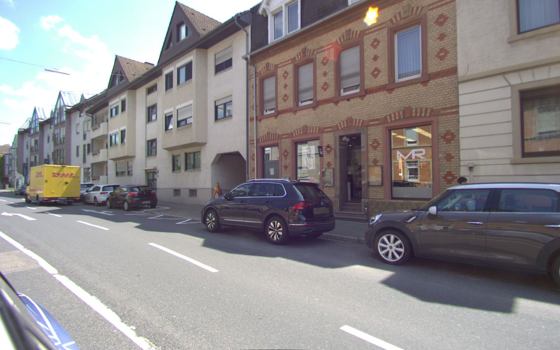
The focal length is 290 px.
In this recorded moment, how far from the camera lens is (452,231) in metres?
4.91

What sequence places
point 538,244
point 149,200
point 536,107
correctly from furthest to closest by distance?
point 149,200
point 536,107
point 538,244

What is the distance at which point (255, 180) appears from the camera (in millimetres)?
14316

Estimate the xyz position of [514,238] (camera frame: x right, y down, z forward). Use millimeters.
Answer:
(3561, 939, 4340)

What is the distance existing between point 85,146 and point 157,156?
1931 cm

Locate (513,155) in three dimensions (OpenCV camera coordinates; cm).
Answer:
(636, -48, 778)

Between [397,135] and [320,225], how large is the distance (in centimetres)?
508

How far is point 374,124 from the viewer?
413 inches

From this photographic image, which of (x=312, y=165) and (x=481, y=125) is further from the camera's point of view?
(x=312, y=165)

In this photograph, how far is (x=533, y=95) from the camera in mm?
7612

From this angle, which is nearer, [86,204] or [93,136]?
[86,204]

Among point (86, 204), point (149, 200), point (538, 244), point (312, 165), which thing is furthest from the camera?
point (86, 204)

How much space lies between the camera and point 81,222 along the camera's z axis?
1301cm

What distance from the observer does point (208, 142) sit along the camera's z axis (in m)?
17.8

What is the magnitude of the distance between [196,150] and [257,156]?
574cm

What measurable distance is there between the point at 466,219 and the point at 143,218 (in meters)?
14.6

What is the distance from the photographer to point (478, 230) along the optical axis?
179 inches

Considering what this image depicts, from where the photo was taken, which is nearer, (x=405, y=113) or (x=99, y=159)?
(x=405, y=113)

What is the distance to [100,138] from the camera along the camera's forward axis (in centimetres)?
3137

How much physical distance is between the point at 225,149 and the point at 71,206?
1291cm

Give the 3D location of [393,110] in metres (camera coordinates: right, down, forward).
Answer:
(4.06, -2.12, 10.02)

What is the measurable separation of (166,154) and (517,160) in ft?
63.5

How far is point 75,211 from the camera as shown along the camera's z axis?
19547mm
